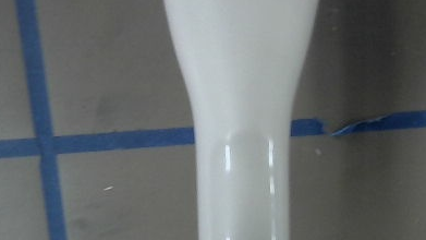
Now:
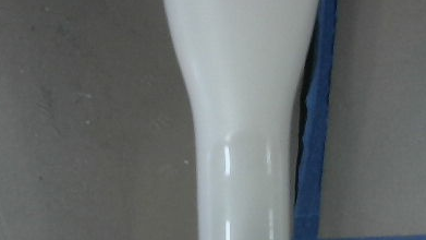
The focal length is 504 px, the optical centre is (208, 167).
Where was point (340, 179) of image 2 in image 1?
out of view
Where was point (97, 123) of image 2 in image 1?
[339, 29]
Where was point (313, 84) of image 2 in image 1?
out of view
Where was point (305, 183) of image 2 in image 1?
out of view
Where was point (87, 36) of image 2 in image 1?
out of view
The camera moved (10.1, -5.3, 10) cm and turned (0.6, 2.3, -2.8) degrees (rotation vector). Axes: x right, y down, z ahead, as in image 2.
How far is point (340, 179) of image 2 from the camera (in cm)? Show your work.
Same point in image 1: out of view, so can't triangulate
Depth by eye ≈ 19.0 cm
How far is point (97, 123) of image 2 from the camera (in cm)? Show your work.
Same point in image 1: (339, 29)
Lens distortion: small
Without the rotation = (339, 29) rotated by (-0.6, -2.3, 2.8) degrees = (324, 42)
Disparity in x = 324 − 97 = 227 px
Pixels from centre = 324 − 208 = 116 px
Depth = (focal length × move right − pixels from centre × move ahead) ÷ disparity = (504 × 10.1 − 116 × 10) ÷ 227 = (5090.4 − 1160) ÷ 227 = 3930.4 ÷ 227 = 17.3 cm
